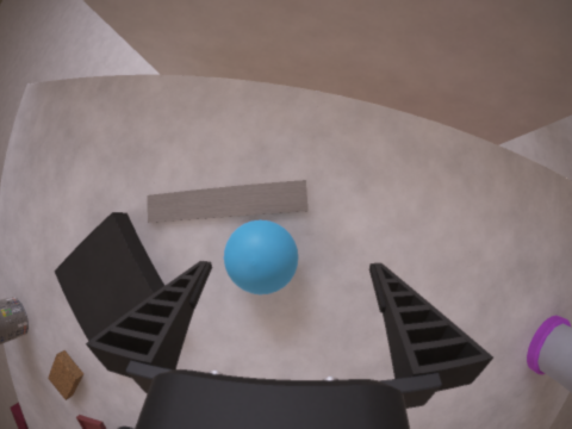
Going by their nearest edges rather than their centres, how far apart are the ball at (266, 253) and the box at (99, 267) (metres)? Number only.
0.089

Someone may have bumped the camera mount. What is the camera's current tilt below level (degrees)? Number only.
85

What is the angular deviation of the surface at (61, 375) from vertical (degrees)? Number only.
90

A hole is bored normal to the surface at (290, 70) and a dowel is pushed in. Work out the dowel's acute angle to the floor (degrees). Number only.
0

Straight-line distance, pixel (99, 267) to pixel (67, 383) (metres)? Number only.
0.248

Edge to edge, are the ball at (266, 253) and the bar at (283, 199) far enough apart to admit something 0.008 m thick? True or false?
true

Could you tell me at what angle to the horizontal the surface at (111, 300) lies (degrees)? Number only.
0

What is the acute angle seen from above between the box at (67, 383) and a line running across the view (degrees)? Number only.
49

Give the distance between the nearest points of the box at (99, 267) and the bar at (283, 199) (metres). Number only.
0.023

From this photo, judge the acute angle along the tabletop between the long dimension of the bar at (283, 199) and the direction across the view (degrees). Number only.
4

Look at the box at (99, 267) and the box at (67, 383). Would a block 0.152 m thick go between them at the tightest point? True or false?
false

